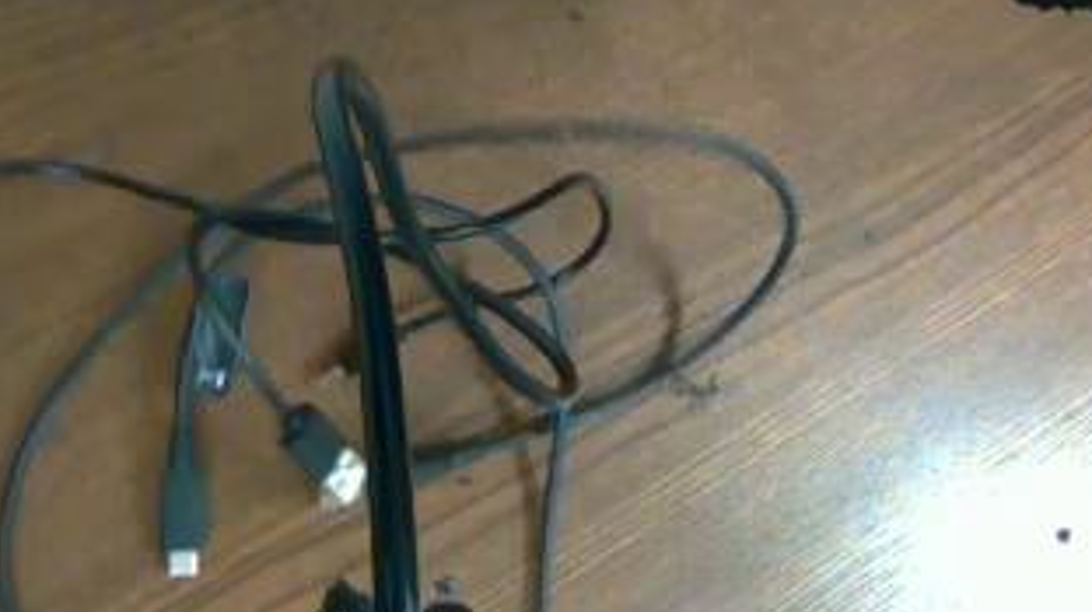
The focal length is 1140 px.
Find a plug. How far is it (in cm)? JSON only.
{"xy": [320, 449], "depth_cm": 33.1}
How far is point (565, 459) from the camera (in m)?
0.34
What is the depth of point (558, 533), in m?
0.34
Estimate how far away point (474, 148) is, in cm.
36.1
